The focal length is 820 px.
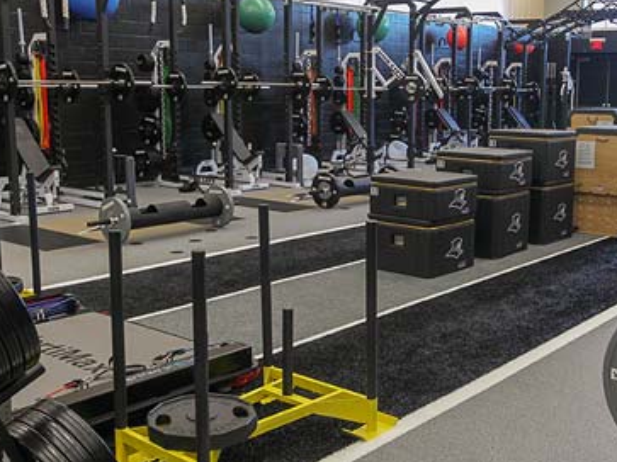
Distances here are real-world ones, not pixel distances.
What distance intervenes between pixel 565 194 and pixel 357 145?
4.58m

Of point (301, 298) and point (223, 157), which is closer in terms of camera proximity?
point (301, 298)

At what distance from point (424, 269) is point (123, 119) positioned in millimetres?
5175

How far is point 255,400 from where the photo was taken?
10.2 feet

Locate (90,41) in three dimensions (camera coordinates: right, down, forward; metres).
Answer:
(-2.26, -1.99, 8.94)

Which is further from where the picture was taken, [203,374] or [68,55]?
[68,55]

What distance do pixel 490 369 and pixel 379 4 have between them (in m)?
6.70

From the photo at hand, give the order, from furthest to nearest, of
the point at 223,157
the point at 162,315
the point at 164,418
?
the point at 223,157 > the point at 162,315 > the point at 164,418

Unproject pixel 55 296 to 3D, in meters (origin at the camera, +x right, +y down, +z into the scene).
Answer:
(-1.27, 0.33, 4.33)

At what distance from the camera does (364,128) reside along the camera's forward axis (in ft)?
35.8

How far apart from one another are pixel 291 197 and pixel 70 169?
2332mm

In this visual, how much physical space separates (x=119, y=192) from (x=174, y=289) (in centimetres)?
363

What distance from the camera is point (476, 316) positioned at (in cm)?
438

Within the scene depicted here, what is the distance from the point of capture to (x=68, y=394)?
9.49ft

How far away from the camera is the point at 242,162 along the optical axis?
9.21m

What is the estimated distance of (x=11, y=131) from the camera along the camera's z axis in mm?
6948

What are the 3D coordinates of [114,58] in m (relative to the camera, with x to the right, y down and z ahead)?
(-2.08, -1.88, 9.21)

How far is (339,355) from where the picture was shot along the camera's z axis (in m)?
3.75

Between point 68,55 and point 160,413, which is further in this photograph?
point 68,55

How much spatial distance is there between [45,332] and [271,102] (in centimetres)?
735

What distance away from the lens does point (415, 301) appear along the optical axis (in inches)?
184

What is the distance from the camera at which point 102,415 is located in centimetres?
292

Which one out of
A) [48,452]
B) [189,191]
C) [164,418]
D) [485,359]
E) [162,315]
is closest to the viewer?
[48,452]
